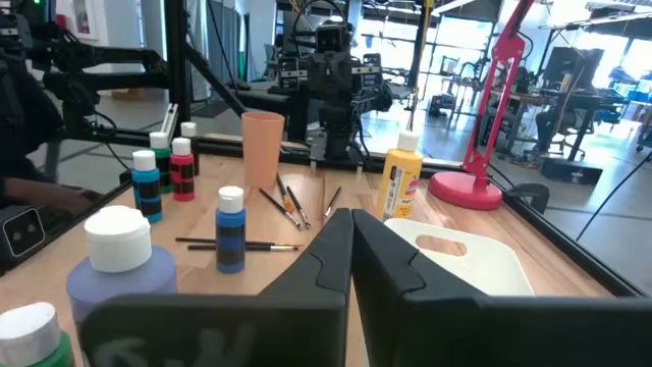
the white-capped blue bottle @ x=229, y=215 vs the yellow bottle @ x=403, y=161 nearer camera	The white-capped blue bottle.
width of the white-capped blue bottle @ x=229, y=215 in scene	0.031 meters.
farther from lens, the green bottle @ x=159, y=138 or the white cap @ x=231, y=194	The green bottle.
